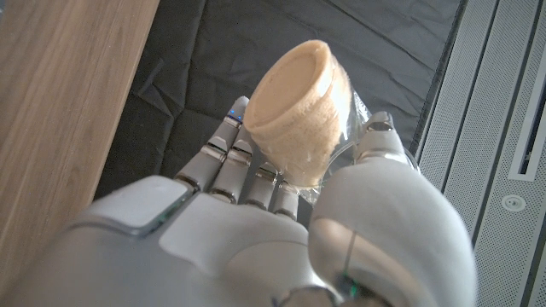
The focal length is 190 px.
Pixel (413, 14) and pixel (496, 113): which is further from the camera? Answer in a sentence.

Of pixel (413, 14) and pixel (496, 113), the more distant from the viewpoint is pixel (496, 113).

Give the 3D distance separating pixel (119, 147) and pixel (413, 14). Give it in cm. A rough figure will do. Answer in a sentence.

Between pixel (119, 147) and pixel (413, 14), the distance is 92 cm.

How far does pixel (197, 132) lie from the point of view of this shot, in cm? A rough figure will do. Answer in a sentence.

The camera's distance to pixel (197, 132) comes out to 48 cm.

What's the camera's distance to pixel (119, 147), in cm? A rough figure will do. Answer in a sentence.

Pixel (119, 147) sits 44 cm from the camera.

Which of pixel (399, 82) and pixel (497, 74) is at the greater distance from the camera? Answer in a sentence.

Of pixel (399, 82) and pixel (497, 74), the more distant from the viewpoint is pixel (497, 74).

